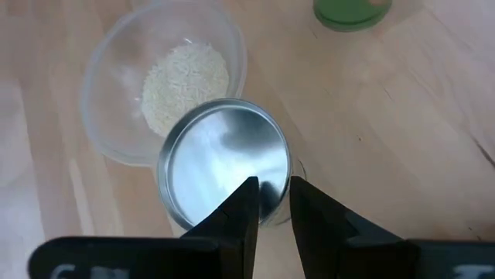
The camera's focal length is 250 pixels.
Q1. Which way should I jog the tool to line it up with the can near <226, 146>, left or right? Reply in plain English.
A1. left

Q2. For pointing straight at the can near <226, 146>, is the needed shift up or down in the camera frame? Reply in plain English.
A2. Camera frame says up.

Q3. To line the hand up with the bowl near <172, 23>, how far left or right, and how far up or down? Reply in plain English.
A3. Move 8.5 cm left and 8.1 cm up to align with the bowl near <172, 23>.

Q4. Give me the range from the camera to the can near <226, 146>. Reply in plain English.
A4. That's 12.3 cm.

